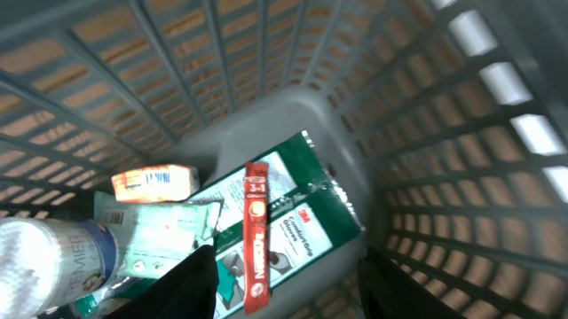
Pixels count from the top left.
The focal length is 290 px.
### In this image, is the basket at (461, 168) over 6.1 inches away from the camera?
Yes.

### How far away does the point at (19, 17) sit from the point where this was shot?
4.8 inches.

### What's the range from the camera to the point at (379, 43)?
9.3 inches.

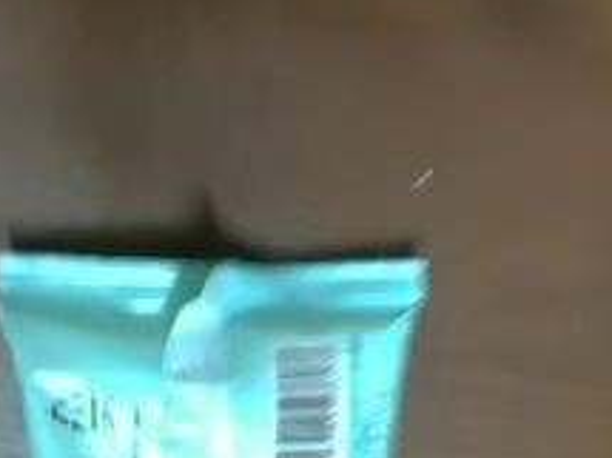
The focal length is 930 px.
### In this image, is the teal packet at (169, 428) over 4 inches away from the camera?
Yes.

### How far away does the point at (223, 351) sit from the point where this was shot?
7.3 inches.

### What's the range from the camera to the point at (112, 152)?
7.5 inches.

